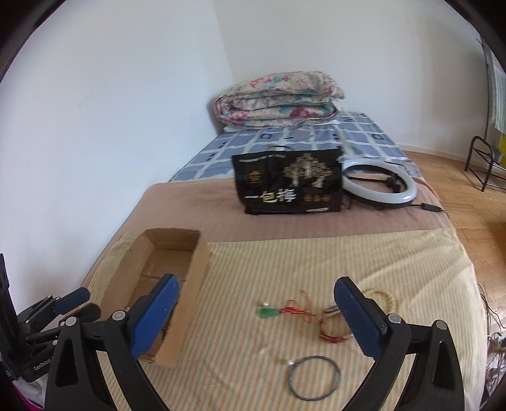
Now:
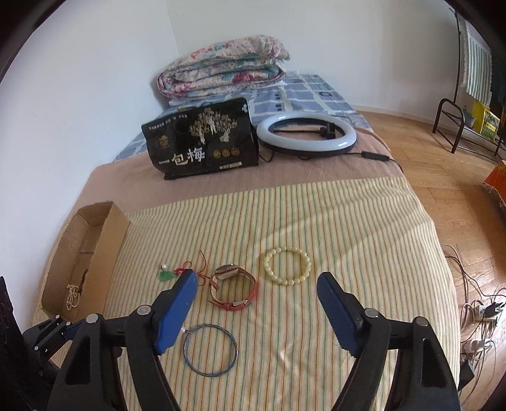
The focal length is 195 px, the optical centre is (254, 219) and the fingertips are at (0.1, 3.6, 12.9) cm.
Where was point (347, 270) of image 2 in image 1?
[418, 306]
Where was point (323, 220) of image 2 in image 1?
[401, 266]
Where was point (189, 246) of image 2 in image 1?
[289, 286]
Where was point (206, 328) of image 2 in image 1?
[313, 359]
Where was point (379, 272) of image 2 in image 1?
[438, 307]
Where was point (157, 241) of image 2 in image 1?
[251, 277]
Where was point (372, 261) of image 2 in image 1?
[434, 299]
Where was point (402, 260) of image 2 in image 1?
[452, 298]
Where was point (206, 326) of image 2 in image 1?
[313, 357]
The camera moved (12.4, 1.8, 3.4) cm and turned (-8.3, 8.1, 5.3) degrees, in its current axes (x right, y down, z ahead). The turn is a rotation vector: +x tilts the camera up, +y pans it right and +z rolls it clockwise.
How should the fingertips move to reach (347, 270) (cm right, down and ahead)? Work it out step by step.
Match in image 1: (418, 306)
Lens distortion: too large to triangulate
Estimated depth ≈ 22.6 cm
Right of the camera ≈ 12.0 cm
Down from the camera ≈ 6.6 cm
From the fingertips = (right, down, depth) − fingertips = (12.0, 6.6, 22.6) − (0.1, 3.6, 12.9) = (11.9, 3.0, 9.7) cm
Between the fingers? no
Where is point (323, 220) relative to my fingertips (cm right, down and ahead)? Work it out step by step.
Match in image 1: (401, 266)
Lens distortion: too large to triangulate
Estimated depth ≈ 27.9 cm
Right of the camera ≈ 10.4 cm
Down from the camera ≈ 0.1 cm
From the fingertips = (right, down, depth) − fingertips = (10.4, 0.1, 27.9) − (0.1, 3.6, 12.9) = (10.3, -3.5, 15.0) cm
Between the fingers? no
